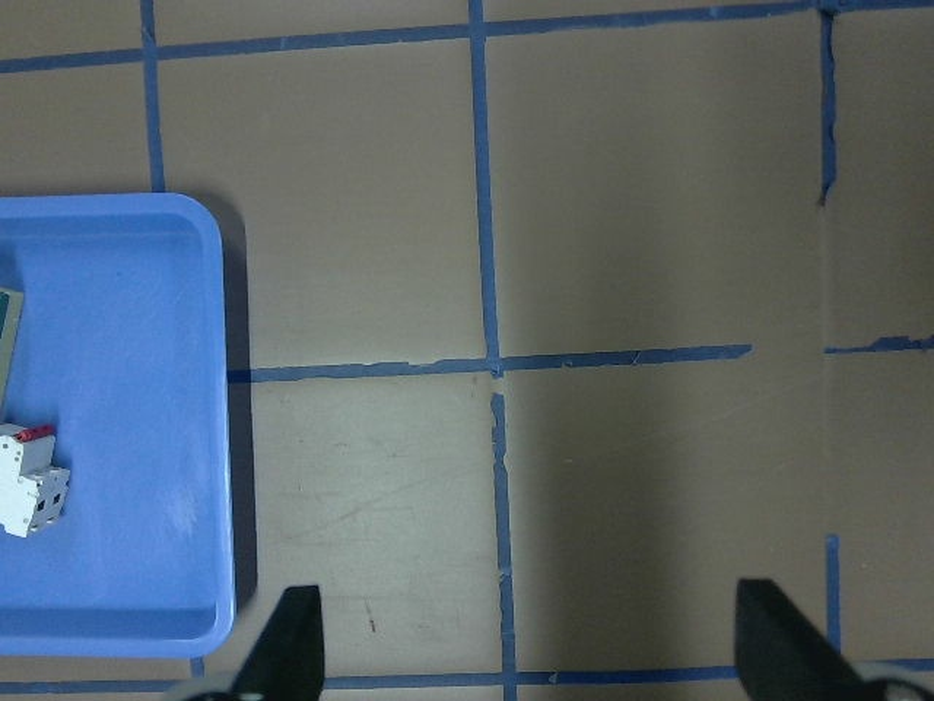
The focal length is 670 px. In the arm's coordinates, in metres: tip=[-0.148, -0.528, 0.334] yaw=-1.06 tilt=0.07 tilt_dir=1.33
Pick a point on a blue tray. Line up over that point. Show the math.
Blue tray: pixel (118, 358)
Spot straight below the gripper: (510, 403)
Gap right in the picture ≈ -0.292 m
Gap up in the picture ≈ 0.034 m
Picture right, in the arm's axes = (cos(yaw), sin(yaw)) = (cos(-1.06), sin(-1.06)) = (0.489, -0.872)
Picture up, in the arm's axes = (-sin(yaw), cos(yaw)) = (0.872, 0.489)
Move = gap right · picture right + gap up · picture up = -0.292 · (0.489, -0.872) + 0.034 · (0.872, 0.489) = (-0.113, 0.271) m
New position = tip + move = (-0.148, -0.528) + (-0.113, 0.271) = (-0.261, -0.257) m
Length of the move = √((-0.113)² + 0.271²) = 0.294 m
Lined up already (within 0.02 m)? 0.294 ≥ 0.02, so no
